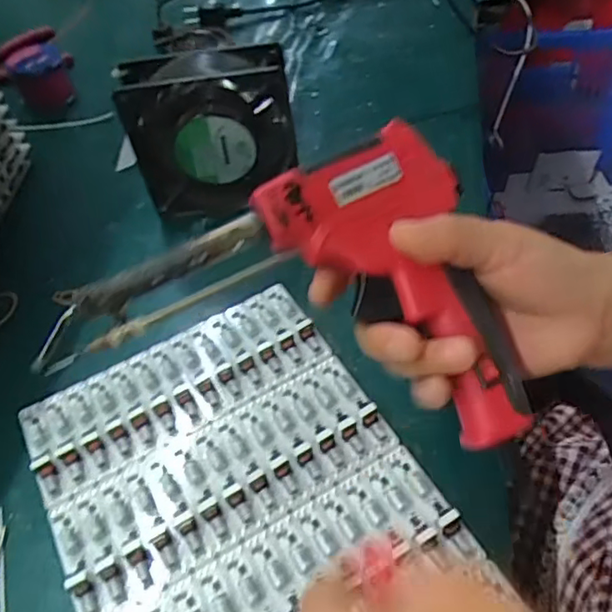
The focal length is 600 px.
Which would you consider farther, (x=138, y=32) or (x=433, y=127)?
(x=138, y=32)

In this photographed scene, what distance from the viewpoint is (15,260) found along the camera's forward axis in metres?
0.498

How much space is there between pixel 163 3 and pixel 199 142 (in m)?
0.299

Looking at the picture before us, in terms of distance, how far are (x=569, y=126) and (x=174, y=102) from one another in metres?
1.128

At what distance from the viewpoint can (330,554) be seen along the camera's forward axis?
12.13 inches

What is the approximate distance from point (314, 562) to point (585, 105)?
1.257 m

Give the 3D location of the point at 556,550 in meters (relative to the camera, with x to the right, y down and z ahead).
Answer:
(0.160, 0.156, 0.379)

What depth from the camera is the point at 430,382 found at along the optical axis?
252mm

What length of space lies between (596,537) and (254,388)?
22.7 cm

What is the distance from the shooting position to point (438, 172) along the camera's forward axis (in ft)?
0.901

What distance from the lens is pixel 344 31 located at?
2.172 feet

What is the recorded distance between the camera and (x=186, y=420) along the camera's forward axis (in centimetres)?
37.0

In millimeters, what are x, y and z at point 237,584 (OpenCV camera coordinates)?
(-36, 145, 310)

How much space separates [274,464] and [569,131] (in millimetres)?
1230

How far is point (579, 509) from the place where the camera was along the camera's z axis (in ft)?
1.300

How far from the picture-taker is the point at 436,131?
20.95 inches

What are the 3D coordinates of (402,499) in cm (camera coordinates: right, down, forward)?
(5.2, 10.6, 32.4)

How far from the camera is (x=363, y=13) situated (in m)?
0.675

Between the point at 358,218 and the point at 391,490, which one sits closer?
the point at 358,218

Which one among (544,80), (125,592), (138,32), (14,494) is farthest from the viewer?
(544,80)

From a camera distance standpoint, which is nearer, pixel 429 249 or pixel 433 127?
pixel 429 249

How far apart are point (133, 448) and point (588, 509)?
11.78 inches

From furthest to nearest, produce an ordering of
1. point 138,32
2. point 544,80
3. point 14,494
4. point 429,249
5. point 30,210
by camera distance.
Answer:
1. point 544,80
2. point 138,32
3. point 30,210
4. point 14,494
5. point 429,249
